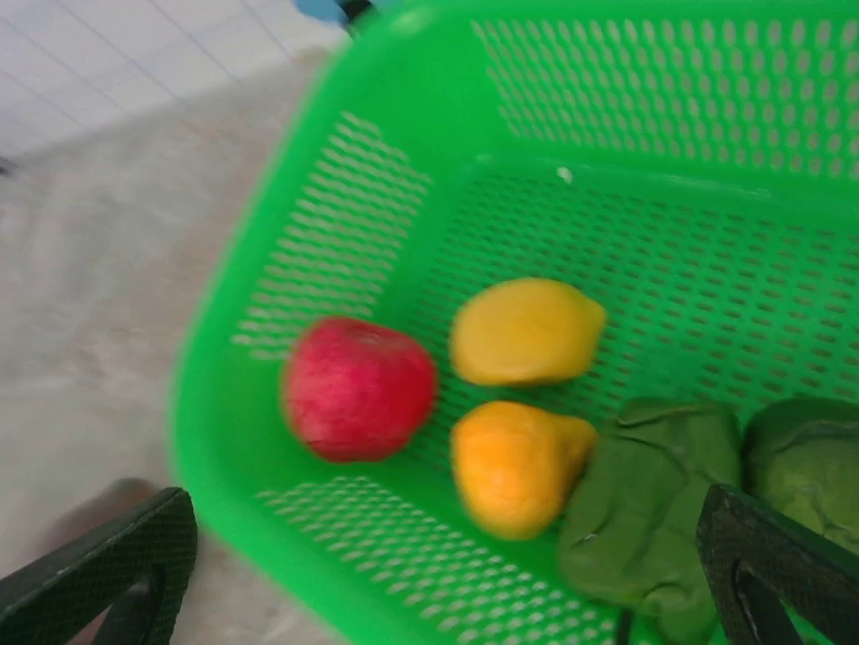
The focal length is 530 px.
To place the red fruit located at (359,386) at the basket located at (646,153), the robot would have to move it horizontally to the right in the image.
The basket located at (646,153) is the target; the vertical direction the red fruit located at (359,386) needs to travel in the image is up.
